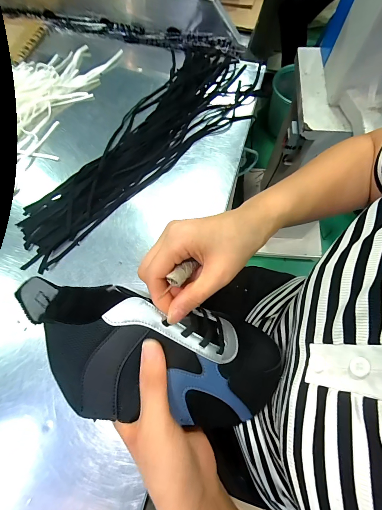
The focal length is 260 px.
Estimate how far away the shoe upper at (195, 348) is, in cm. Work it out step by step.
Edges: (27, 317), (275, 343)
Actual size: about 23.6 cm
Size in pixels = sqrt((275 - 27)^2 + (343 - 317)^2) = 249 px
Depth = focal length * actual size / size in pixels = 260 * 23.6 / 249 = 24.6 cm
